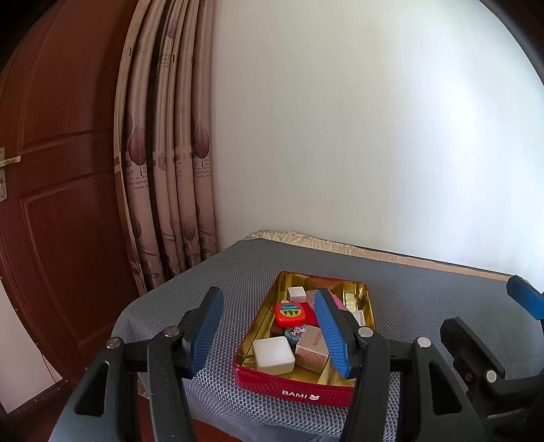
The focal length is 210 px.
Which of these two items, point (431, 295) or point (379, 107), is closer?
point (431, 295)

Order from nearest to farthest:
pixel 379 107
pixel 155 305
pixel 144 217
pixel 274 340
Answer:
pixel 274 340, pixel 155 305, pixel 379 107, pixel 144 217

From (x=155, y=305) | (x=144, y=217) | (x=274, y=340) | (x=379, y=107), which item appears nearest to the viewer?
(x=274, y=340)

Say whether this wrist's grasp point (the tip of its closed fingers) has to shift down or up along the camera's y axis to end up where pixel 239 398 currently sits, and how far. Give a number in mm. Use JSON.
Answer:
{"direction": "down", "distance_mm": 191}

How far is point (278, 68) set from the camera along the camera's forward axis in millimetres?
625

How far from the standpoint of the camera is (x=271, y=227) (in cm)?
86.7

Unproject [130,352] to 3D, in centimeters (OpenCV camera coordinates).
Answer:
(-5.6, 4.9, 6.1)

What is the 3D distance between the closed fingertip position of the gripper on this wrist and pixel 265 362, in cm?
17.1

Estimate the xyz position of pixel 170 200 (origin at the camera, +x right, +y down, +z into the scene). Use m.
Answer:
(-0.393, -0.127, 0.776)

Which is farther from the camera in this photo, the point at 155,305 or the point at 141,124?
the point at 141,124

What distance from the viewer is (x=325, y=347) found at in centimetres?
24.2

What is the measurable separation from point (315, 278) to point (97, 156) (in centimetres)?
84.9

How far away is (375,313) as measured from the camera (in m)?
0.37

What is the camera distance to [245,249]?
0.66m

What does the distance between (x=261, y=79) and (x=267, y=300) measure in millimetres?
805

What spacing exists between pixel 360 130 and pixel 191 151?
668mm

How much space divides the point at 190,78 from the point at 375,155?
0.79m

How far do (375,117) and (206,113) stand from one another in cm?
70.2

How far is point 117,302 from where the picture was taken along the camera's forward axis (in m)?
0.71

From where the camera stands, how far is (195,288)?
1.470 ft

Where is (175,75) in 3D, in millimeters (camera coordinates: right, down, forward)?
(-377, -647, 616)

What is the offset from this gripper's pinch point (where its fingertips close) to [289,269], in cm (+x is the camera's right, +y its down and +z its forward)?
(5.9, 6.4, 41.6)

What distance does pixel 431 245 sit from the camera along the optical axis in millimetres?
525

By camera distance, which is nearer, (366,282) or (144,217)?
(366,282)

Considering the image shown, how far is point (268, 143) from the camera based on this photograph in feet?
2.49

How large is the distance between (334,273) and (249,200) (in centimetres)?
49.7

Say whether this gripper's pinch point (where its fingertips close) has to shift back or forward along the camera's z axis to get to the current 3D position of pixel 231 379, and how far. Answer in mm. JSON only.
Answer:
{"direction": "forward", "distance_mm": 112}
